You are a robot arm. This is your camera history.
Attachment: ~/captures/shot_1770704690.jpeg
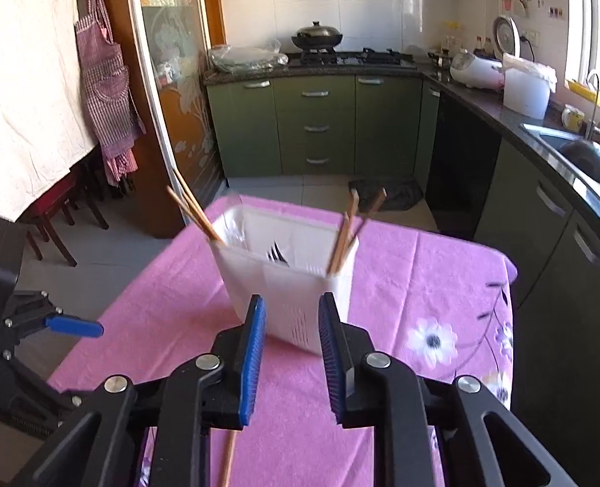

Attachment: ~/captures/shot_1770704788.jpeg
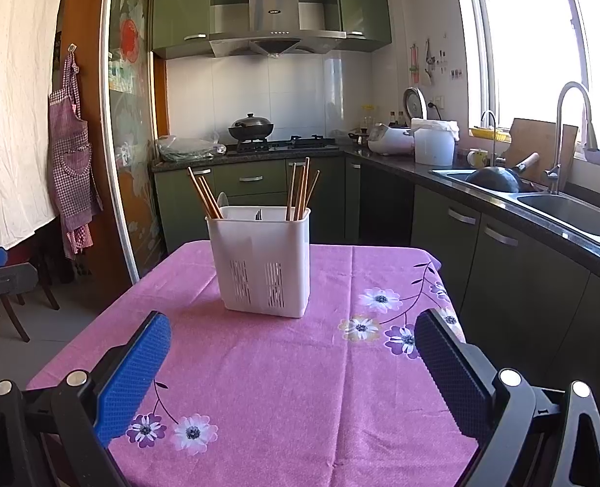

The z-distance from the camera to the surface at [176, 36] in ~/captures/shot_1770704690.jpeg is 118.6 centimetres.
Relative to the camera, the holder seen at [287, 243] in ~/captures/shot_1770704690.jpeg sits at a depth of 32.0 centimetres.
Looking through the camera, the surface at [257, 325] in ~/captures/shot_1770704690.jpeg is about 10.2 centimetres away.
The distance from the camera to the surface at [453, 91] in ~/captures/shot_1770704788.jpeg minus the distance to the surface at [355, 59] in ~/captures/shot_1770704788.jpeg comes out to -74.1 centimetres.
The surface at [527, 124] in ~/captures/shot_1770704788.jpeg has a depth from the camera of 100.3 centimetres.
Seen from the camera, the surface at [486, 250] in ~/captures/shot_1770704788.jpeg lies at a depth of 75.4 centimetres.
